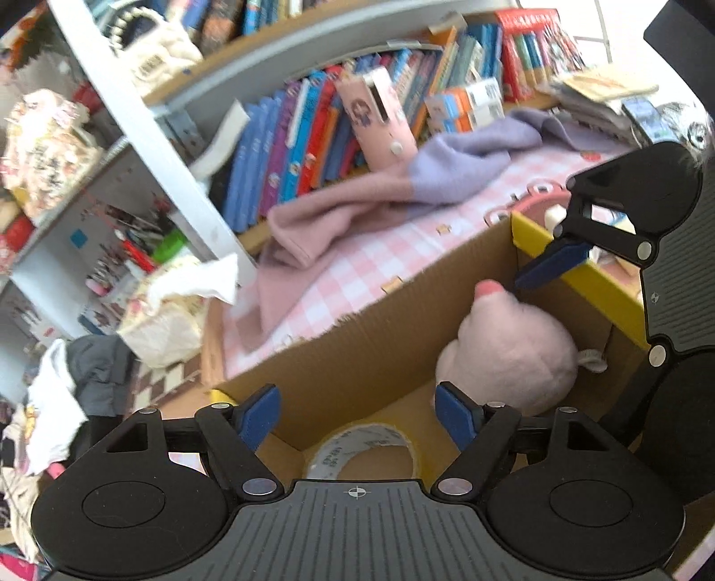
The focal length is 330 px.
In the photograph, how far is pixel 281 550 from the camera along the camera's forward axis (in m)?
0.042

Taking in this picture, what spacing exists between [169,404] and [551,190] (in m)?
0.555

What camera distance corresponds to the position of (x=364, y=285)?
0.398 meters

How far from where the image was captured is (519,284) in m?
0.180

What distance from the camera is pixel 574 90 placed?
1.329 feet

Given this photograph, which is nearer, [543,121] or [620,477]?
[620,477]

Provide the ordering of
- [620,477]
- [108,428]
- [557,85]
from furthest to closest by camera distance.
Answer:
[557,85] → [108,428] → [620,477]

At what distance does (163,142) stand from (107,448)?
0.426 m

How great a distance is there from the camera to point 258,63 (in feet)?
1.678

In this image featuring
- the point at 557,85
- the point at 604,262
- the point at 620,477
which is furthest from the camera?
the point at 557,85

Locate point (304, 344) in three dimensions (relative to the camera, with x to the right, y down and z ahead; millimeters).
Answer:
(-34, 22, 206)

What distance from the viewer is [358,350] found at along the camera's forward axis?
0.220 metres

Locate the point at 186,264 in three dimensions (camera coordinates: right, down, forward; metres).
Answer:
(-0.217, -0.056, 0.377)

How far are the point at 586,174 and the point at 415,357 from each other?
0.556 ft

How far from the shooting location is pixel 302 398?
22.9 cm

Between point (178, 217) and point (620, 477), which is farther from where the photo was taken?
point (178, 217)

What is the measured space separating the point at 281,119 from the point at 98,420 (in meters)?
0.568

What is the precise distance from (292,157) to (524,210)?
36.5 cm

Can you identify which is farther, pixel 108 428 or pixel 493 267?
pixel 108 428

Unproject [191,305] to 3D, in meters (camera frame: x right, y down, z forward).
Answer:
(-0.183, -0.004, 0.334)

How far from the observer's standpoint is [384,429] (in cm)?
22.3

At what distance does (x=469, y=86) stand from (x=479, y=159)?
16.6cm

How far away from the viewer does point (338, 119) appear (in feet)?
1.559
